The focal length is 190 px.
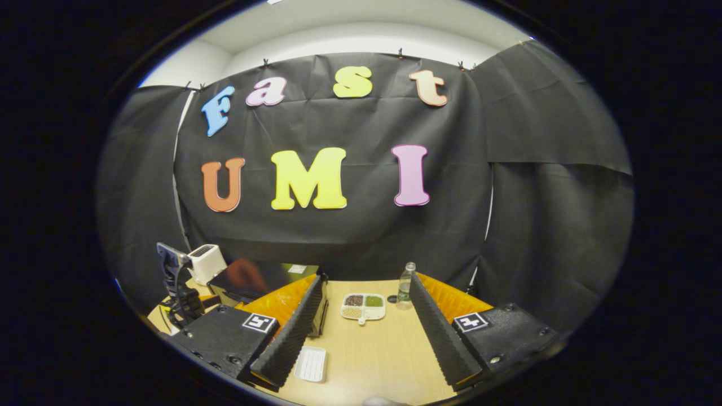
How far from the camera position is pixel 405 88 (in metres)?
0.670

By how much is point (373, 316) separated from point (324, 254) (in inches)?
15.35

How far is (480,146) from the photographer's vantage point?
69.7 centimetres

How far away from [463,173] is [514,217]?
13.08 inches

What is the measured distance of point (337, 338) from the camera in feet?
1.293

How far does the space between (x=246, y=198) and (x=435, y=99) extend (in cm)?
104.9

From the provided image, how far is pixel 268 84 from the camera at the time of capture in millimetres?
622

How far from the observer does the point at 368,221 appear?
29.83 inches

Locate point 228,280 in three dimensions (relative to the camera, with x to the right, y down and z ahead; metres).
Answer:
(-0.410, 0.255, 0.387)

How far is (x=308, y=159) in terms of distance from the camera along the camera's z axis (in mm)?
722

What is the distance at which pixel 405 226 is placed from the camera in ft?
2.499

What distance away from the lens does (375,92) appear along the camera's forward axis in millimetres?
674

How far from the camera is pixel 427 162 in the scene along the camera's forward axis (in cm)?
71.7

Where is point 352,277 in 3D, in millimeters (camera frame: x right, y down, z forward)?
(-48, 379, 789)

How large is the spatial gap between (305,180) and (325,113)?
0.351 m

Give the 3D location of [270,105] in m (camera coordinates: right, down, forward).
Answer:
(-0.450, -0.558, 0.655)

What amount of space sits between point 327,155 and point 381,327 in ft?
2.489

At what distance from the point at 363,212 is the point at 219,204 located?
722mm
